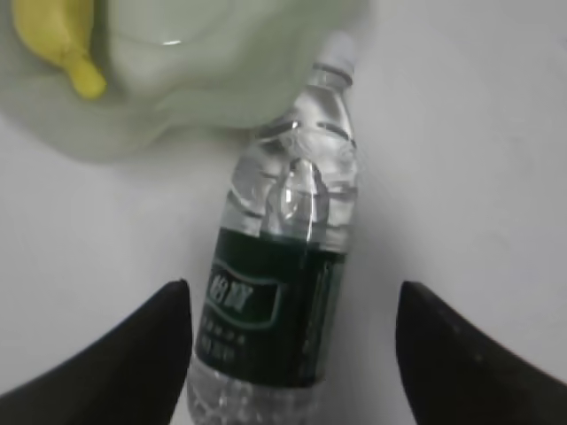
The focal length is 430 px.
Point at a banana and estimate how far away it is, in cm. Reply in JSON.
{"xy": [54, 28], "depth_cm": 19.0}
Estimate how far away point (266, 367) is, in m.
0.168
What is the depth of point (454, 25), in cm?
23.7
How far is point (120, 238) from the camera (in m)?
0.222
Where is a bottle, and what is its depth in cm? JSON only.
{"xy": [257, 371], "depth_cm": 16.8}
